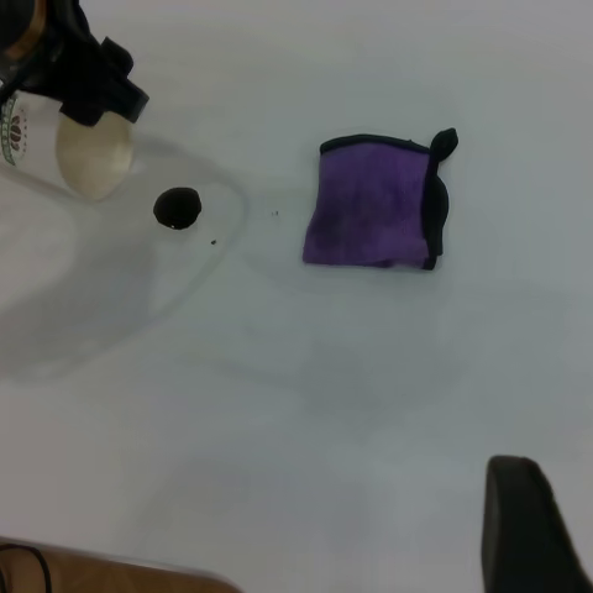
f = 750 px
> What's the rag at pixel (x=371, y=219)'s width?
About 4.1 in.
